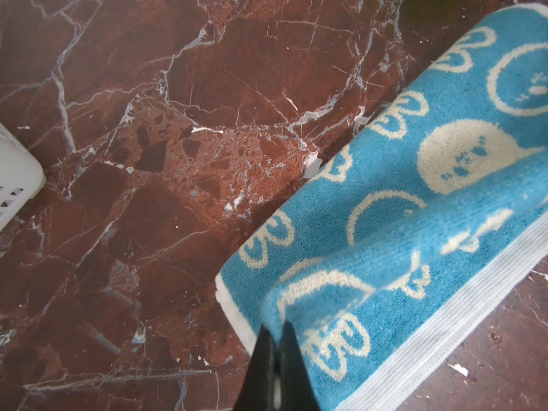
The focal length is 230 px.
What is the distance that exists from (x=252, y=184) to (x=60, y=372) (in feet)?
0.62

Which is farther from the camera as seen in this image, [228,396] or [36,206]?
[36,206]

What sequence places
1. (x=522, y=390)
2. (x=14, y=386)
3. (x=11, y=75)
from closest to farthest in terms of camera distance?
(x=522, y=390), (x=14, y=386), (x=11, y=75)

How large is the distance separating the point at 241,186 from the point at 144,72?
0.13 meters

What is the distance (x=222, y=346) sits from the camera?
0.16 meters

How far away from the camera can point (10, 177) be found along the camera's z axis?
0.17 meters

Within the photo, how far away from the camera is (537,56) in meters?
0.14

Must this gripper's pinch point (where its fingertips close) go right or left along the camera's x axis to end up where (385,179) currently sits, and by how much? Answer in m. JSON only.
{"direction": "right", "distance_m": 0.069}

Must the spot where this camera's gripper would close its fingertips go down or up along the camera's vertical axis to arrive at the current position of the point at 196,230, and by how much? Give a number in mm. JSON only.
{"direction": "up", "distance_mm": 32}

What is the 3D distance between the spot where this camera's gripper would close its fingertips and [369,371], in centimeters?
8.5

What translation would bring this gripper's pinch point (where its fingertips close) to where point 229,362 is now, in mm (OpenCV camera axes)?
(-33, 51, 67)

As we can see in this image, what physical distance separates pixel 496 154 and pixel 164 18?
281 millimetres

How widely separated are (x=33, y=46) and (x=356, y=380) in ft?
1.24

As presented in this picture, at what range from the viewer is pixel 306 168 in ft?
0.58

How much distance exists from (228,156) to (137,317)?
5.19 inches

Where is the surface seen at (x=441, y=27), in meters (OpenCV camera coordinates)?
(0.137, -0.136, 0.184)

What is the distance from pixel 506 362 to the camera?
0.14 m

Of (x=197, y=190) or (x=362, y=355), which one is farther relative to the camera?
(x=197, y=190)

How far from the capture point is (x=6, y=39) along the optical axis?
230 mm

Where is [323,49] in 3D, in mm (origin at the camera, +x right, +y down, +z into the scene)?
(42, -123, 192)

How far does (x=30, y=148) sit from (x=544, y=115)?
383 mm

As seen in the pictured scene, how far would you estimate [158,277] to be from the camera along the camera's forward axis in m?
0.18

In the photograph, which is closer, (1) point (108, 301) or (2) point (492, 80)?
(2) point (492, 80)

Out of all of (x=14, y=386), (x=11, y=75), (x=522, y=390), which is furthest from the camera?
(x=11, y=75)

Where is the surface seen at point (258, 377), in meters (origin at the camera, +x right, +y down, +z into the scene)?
(-0.004, 0.046, 0.066)

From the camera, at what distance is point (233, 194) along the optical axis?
0.18 m

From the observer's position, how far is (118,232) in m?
0.18
